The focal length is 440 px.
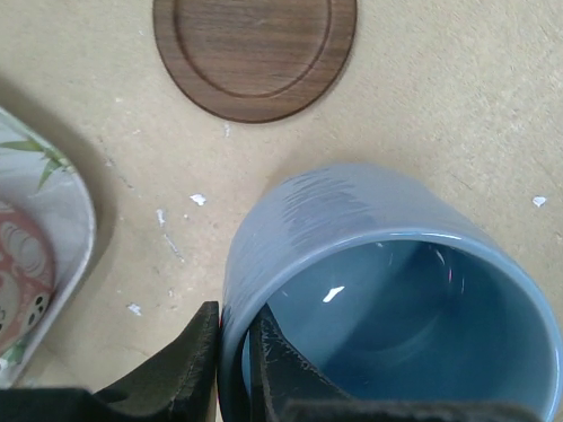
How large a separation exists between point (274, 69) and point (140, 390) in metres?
0.16

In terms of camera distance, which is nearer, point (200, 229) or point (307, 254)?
point (307, 254)

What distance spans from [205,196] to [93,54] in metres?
0.09

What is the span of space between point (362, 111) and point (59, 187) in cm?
15.3

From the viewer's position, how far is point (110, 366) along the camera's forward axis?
9.42 inches

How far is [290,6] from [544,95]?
0.12 m

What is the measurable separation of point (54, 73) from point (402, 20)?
164mm

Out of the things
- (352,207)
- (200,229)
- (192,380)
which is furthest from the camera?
(200,229)

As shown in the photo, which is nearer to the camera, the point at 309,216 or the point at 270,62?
the point at 309,216

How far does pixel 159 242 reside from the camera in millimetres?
224

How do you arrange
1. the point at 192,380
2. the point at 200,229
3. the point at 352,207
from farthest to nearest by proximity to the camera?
the point at 200,229, the point at 352,207, the point at 192,380

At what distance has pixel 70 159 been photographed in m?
0.22

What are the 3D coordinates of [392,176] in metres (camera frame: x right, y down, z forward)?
(0.046, -0.014, 0.186)

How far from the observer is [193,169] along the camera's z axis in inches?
8.52

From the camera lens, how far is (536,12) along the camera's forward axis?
19.9cm

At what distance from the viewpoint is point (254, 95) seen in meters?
0.20

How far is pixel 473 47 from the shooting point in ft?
0.66

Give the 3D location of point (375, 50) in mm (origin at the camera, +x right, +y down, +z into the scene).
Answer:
(42, -72, 203)

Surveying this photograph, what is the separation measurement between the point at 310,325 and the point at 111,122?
136 mm

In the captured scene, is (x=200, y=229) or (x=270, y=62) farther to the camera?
(x=200, y=229)

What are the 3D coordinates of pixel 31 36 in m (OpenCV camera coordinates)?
(-0.119, -0.083, 0.206)

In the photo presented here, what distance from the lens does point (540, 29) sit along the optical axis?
0.656 feet

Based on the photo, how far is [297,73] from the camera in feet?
0.66
